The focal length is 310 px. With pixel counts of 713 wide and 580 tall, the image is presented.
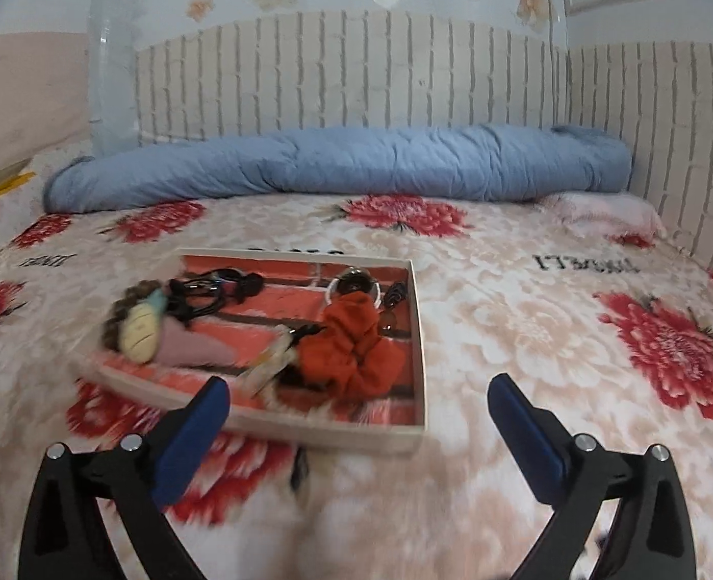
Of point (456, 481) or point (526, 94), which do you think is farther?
point (526, 94)

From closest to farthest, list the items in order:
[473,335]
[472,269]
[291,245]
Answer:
1. [473,335]
2. [472,269]
3. [291,245]

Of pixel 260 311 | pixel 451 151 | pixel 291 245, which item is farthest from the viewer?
pixel 451 151

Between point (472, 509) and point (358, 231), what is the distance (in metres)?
0.442

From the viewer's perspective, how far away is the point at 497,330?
0.305m

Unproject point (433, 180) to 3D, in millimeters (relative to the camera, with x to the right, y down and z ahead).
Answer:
(185, -262, 709)

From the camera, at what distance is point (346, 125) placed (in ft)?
3.436

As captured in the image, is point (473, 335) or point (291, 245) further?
point (291, 245)

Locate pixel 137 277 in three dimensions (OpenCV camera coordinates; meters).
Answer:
(-0.333, -0.017, 0.395)

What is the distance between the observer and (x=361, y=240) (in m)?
0.494

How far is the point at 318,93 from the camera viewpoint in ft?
3.210

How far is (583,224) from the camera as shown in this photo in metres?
0.605

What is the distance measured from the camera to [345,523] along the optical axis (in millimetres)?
156

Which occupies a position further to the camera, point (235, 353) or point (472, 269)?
point (472, 269)

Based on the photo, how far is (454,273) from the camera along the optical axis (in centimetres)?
39.1

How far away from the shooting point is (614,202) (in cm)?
61.1

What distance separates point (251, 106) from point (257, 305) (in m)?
0.998

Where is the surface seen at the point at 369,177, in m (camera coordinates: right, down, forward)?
(0.031, -0.267, 0.716)

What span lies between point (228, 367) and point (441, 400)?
18.7cm

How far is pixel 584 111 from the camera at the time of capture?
83.3cm

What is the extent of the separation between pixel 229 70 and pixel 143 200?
2.030 feet

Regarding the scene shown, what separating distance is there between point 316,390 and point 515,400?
7.31 inches

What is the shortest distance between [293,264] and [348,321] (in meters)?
0.190
